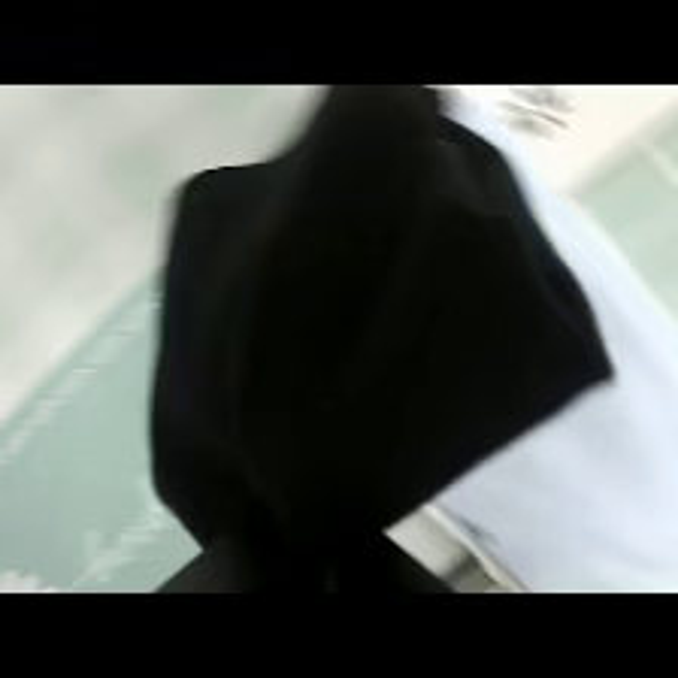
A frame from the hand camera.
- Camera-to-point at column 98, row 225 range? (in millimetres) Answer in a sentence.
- The depth at the point at column 98, row 225 is 523 millimetres.
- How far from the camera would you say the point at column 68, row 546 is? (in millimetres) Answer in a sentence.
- From the lens, the point at column 68, row 546 is about 581 millimetres away.
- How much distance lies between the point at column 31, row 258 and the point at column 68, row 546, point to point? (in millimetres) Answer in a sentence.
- Between the point at column 31, row 258 and the point at column 68, row 546, the distance is 238 millimetres.
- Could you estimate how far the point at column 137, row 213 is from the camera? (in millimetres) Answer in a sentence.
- The depth at the point at column 137, row 213 is 515 millimetres.
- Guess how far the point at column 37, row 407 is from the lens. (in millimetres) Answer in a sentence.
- From the viewpoint of this photo, the point at column 37, row 407 is 563 millimetres away.
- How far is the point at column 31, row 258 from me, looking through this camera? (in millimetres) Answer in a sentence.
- From the viewpoint of this photo, the point at column 31, row 258 is 539 millimetres away.
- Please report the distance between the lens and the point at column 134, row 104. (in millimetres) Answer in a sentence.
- The range from the camera to the point at column 134, row 104 is 499 millimetres.
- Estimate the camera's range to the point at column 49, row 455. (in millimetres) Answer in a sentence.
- The distance from the camera to the point at column 49, row 455 is 569 millimetres.
